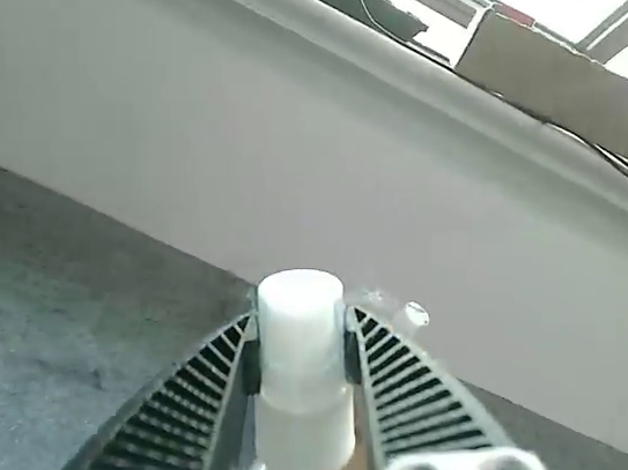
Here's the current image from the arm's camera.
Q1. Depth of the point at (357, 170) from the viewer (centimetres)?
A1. 47.8 cm

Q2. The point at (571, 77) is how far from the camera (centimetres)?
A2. 40.7 cm

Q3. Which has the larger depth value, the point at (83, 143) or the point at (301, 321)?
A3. the point at (83, 143)

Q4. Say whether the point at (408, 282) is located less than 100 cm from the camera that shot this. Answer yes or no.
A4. yes

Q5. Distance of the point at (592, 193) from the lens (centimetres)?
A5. 46.4 cm

